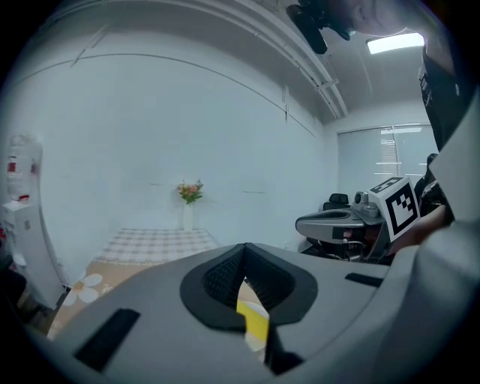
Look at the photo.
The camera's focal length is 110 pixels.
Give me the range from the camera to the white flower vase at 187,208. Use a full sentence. The depth of the white flower vase at 187,208 is 719 mm.
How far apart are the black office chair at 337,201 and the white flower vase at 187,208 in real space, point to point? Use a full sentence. Measured in 3D, the distance from the black office chair at 337,201 to the white flower vase at 187,208 is 2138 mm.
